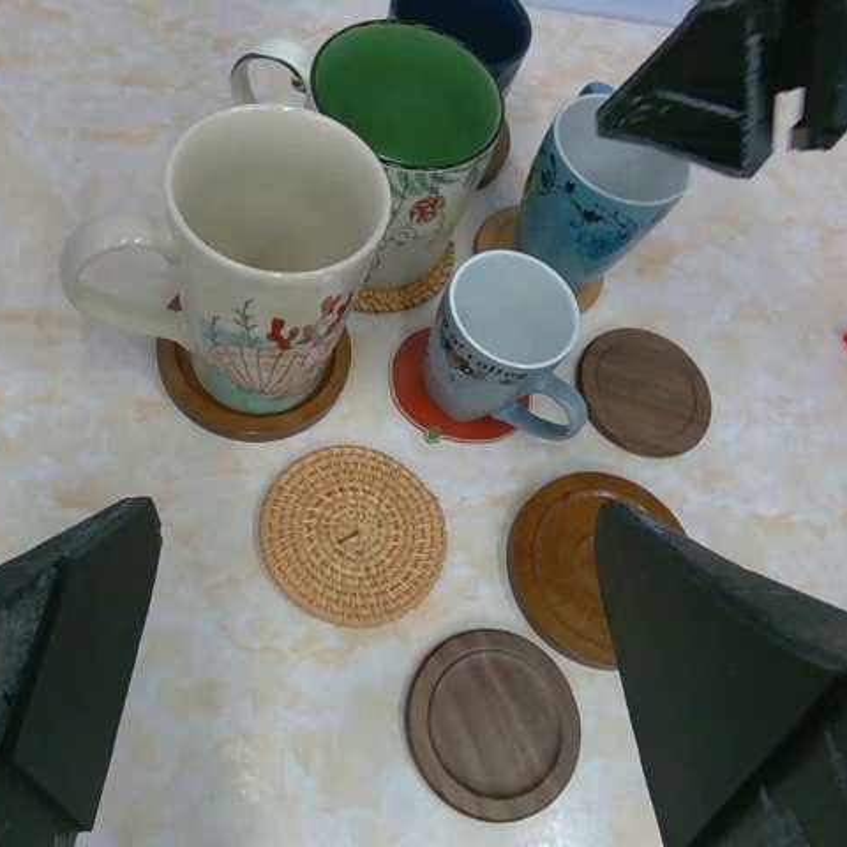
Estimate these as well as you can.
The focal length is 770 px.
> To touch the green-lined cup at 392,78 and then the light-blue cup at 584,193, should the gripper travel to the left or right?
right
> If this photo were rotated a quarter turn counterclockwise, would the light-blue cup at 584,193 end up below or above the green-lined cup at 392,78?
above
